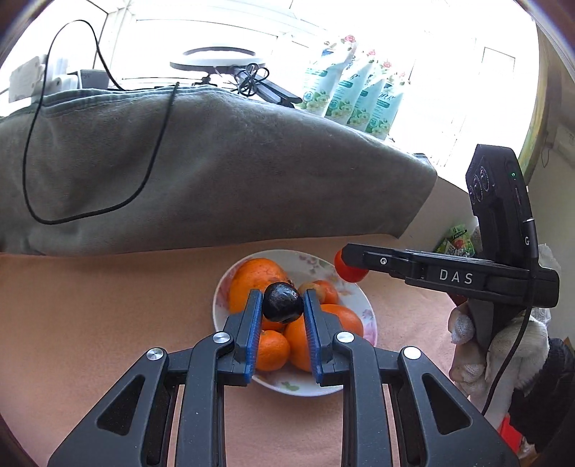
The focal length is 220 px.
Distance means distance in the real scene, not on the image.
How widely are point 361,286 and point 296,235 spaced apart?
0.125 meters

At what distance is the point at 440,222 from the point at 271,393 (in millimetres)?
670

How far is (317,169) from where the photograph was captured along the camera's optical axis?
0.845 ft

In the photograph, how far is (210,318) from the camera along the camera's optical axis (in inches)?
8.24

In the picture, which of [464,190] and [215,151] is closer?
[215,151]

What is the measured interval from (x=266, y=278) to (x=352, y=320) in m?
0.086

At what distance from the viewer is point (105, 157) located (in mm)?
145

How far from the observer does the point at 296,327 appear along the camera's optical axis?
17.6 centimetres

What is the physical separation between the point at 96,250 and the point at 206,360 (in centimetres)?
22.4

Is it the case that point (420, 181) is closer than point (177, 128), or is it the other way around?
point (177, 128)

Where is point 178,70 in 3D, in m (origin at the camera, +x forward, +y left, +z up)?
(0.333, 0.227, 0.363)

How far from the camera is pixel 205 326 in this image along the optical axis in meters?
0.200

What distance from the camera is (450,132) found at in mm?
1347

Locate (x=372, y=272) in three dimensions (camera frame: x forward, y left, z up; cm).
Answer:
(34.3, -14.7, -5.6)

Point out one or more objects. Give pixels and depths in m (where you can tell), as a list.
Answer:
- floral white plate (354, 298): 0.257 m
- red fruit (347, 275): 0.182 m
- black cable (91, 213)
- grey blanket-covered bulk (216, 161): 0.195 m
- ring lamp (219, 60)

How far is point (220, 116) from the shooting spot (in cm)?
17.9

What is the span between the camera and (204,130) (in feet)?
0.593

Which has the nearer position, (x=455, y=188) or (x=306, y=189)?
(x=306, y=189)
